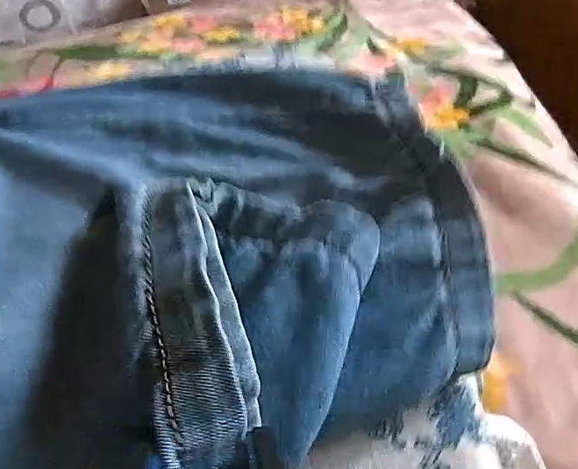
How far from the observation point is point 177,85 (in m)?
0.35

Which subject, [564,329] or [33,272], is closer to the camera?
[33,272]

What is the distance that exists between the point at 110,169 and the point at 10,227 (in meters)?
0.06

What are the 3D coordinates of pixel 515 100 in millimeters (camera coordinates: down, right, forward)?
(-226, 372, 848)

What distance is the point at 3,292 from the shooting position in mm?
207

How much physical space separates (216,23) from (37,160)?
1.05 metres

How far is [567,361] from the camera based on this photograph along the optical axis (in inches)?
19.06

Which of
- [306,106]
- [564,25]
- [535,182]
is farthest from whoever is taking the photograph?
[564,25]

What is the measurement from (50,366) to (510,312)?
18.60 inches

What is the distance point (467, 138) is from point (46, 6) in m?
1.74

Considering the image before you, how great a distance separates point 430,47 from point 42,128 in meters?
0.85

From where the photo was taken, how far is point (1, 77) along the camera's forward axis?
1162 millimetres

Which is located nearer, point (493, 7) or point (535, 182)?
point (535, 182)

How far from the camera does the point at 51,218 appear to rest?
0.25m

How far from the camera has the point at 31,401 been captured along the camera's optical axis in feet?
0.55

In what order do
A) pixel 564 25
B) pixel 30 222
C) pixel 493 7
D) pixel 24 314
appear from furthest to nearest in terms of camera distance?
pixel 493 7, pixel 564 25, pixel 30 222, pixel 24 314

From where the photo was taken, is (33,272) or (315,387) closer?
(315,387)

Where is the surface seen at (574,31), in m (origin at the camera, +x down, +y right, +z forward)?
(-0.568, 0.780, 1.305)

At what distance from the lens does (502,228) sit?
627 millimetres

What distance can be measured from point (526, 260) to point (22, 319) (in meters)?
0.54

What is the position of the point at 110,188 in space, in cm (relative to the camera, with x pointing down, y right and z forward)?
(-2.3, -8.5, 26.1)

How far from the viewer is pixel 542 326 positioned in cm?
51.7

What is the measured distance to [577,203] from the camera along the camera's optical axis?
2.120ft
